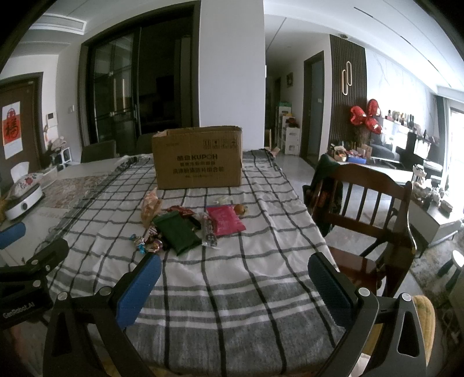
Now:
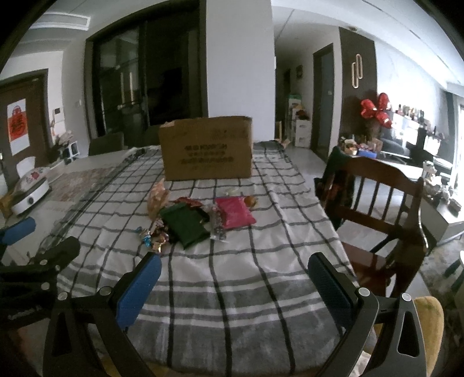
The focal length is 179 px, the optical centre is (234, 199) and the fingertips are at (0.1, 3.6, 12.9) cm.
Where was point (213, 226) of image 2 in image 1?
[205, 233]
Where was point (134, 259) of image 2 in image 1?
[129, 266]
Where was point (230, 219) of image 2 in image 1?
[220, 227]
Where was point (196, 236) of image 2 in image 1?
[189, 243]
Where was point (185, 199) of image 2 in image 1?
[177, 208]
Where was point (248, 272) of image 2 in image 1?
[239, 276]
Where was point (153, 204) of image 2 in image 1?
[146, 212]
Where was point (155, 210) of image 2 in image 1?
[148, 219]
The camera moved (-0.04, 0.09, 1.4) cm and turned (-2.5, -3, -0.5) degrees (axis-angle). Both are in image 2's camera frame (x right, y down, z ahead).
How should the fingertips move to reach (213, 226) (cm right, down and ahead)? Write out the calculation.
In image 1: (205, 233)
Lens distortion: small
With the camera's turn undone = (205, 233) rotated by (2.5, 3, 0.5) degrees = (214, 225)
Disparity in x = 214 - 213 = 1 px, too small to triangulate
Depth ~ 27.9 cm
Right of the camera = (x - centre x) * depth / focal length = (213 - 234) * 27.9 / 179 = -3.3 cm
Down from the camera = (y - centre y) * depth / focal length = (226 - 199) * 27.9 / 179 = 4.2 cm
Offset = (right, down, depth) - fingertips = (-3.3, 4.2, 27.9) - (0.1, 3.6, 12.9) = (-3.4, 0.6, 15.0) cm
If I closed now, would that point be between the fingertips? no
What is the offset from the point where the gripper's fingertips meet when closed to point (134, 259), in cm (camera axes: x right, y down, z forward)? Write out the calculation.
In image 1: (129, 266)
Lens distortion: too large to triangulate
Depth ~ 23.1 cm
Right of the camera ~ -15.3 cm
Down from the camera ~ 9.1 cm
Offset = (right, down, depth) - fingertips = (-15.3, 9.1, 23.1) - (0.1, 3.6, 12.9) = (-15.4, 5.5, 10.2) cm
If I closed now, would that point be between the fingertips? no
